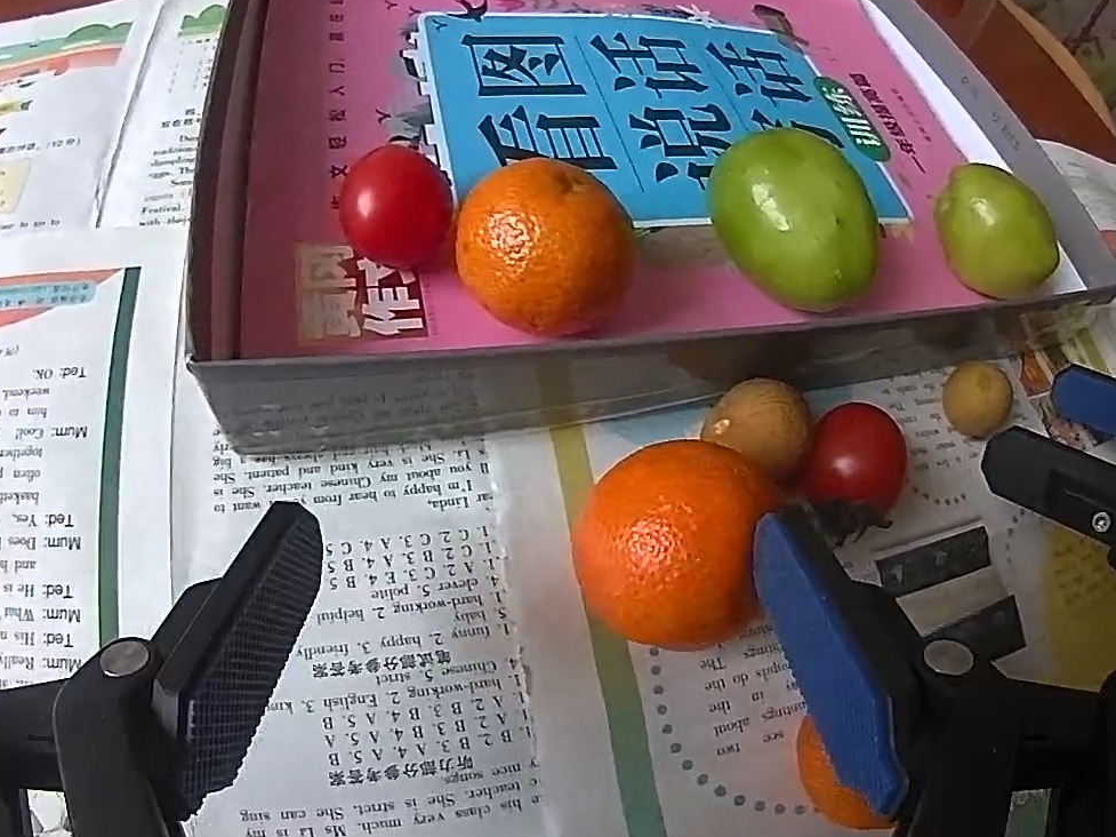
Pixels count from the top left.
| the orange at (543,233) width, estimated | 1.7 inches |
| nearer item, the cherry tomato at (396,198) vs the tangerine at (834,802) | The tangerine |
